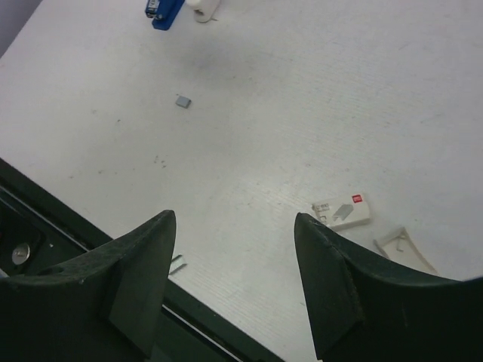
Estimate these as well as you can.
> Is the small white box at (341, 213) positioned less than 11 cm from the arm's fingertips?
No
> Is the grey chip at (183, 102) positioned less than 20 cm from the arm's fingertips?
No
